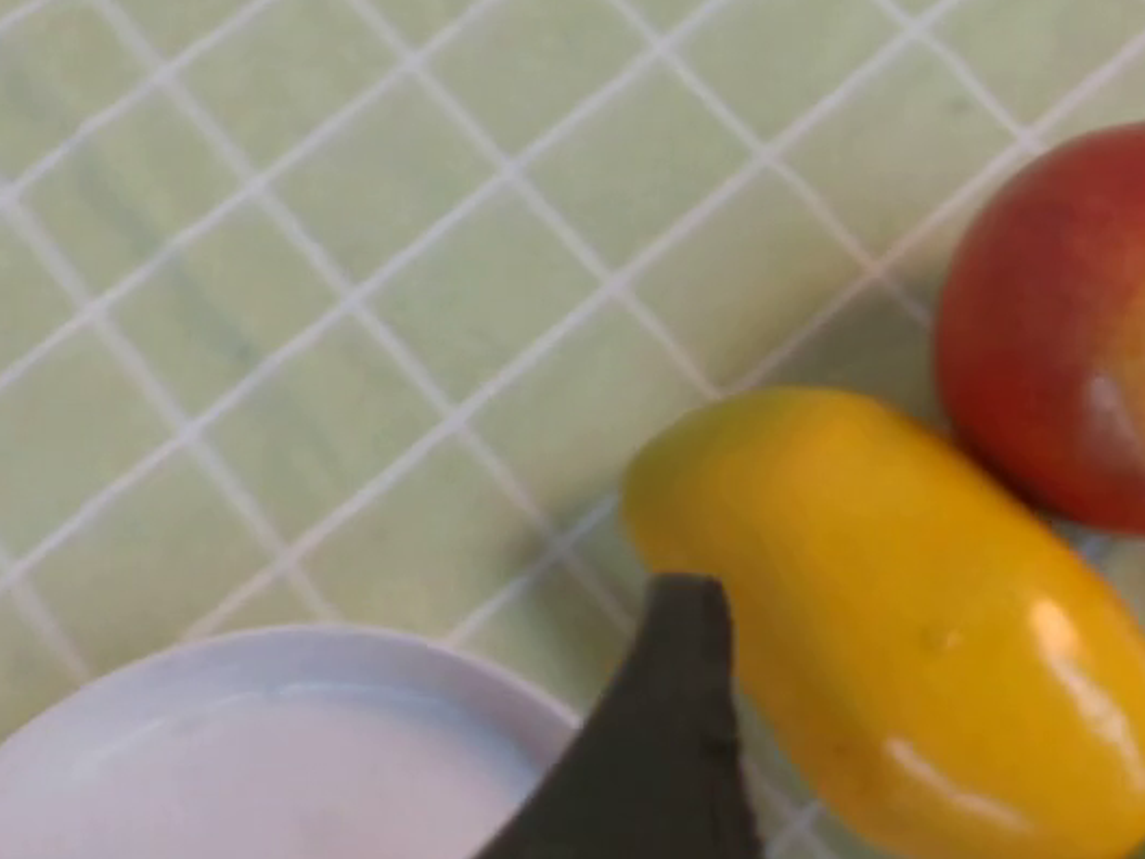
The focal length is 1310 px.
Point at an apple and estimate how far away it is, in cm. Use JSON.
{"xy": [1135, 322], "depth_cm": 23.2}
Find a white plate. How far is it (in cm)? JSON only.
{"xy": [280, 762], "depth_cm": 28.6}
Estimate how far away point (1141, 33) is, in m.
0.323
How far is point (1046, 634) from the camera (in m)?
0.231
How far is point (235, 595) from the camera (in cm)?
30.0
